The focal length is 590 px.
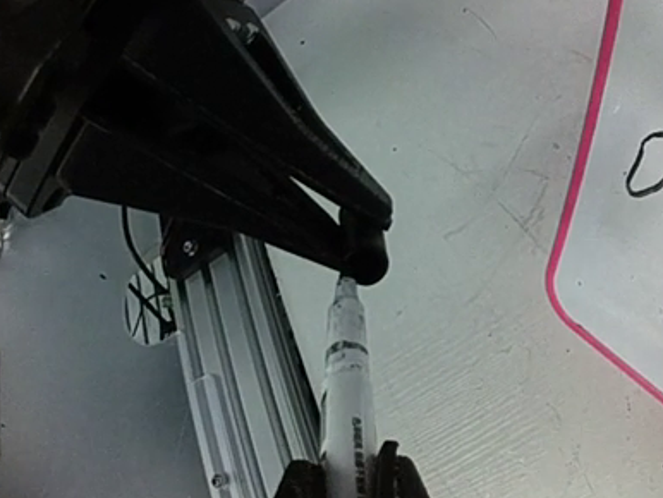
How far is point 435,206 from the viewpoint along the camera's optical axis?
41.1 cm

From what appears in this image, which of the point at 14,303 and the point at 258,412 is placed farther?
the point at 14,303

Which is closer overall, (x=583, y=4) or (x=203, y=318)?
(x=583, y=4)

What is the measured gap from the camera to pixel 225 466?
0.416 m

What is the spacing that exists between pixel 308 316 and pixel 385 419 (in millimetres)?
101

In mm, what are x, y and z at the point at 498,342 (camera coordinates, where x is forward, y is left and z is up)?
(354, -103, -59)

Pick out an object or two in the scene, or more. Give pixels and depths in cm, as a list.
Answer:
- white marker [346,400]: 10.4 cm

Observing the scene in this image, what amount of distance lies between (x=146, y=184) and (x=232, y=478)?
329 millimetres

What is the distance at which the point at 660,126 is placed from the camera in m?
0.207

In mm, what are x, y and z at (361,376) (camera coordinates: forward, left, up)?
(109, -6, -24)

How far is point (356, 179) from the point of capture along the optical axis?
148 millimetres

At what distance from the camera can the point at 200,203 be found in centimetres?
14.2

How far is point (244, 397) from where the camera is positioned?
431 mm

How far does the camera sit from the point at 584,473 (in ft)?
0.978

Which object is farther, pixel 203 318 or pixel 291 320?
pixel 203 318

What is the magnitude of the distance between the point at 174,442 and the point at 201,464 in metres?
0.038

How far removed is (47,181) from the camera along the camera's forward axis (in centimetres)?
13.4

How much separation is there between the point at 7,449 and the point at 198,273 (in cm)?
35.6
